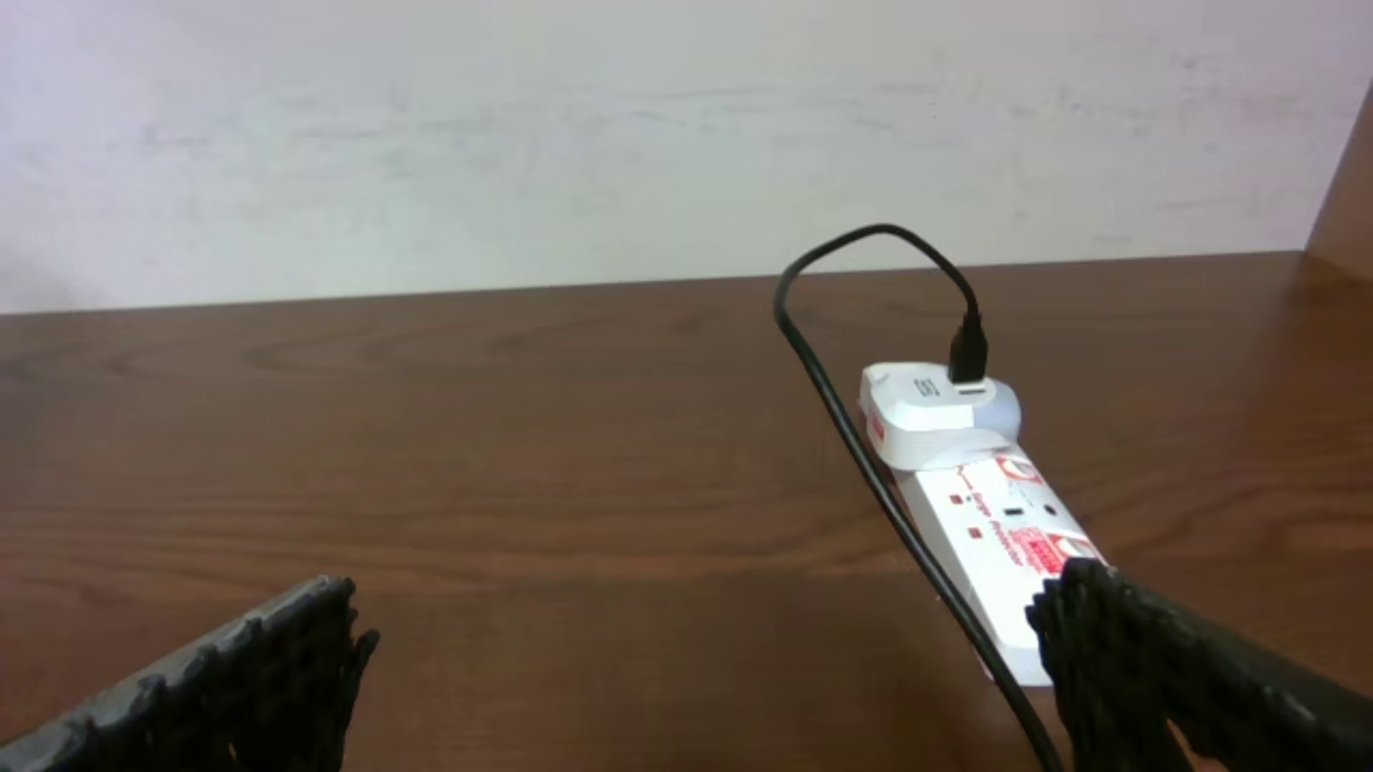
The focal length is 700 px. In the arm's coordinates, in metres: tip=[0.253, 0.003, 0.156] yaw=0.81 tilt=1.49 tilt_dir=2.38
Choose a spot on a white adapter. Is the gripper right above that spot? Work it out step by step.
White adapter: pixel (940, 408)
Where the gripper would land: below the picture
Error right in the picture ≈ 0.118 m
Error up in the picture ≈ 0.217 m
Picture right, in the arm's axes = (cos(yaw), sin(yaw)) = (cos(0.81), sin(0.81)) = (0.689, 0.724)
Picture up, in the arm's axes = (-sin(yaw), cos(yaw)) = (-0.724, 0.689)
Move = error right × picture right + error up × picture up = 0.118 × (0.689, 0.724) + 0.217 × (-0.724, 0.689) = (-0.076, 0.235) m
Target = tip + move = (0.253, 0.003) + (-0.076, 0.235) = (0.177, 0.238) m
Distance to move = √((-0.076)² + 0.235²) = 0.247 m
Lined up (within 0.02 m)? 0.247 ≥ 0.02, so no
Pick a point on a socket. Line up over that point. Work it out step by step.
Socket: pixel (985, 515)
Where the gripper would land: below the picture
Error right in the picture ≈ 0.129 m
Error up in the picture ≈ 0.176 m
Picture right, in the arm's axes = (cos(yaw), sin(yaw)) = (cos(0.81), sin(0.81)) = (0.689, 0.724)
Picture up, in the arm's axes = (-sin(yaw), cos(yaw)) = (-0.724, 0.689)
Move = error right × picture right + error up × picture up = 0.129 × (0.689, 0.724) + 0.176 × (-0.724, 0.689) = (-0.039, 0.215) m
Target = tip + move = (0.253, 0.003) + (-0.039, 0.215) = (0.214, 0.218) m
Distance to move = √((-0.039)² + 0.215²) = 0.219 m
Lined up before the move (within 0.02 m)? 0.219 ≥ 0.02, so no
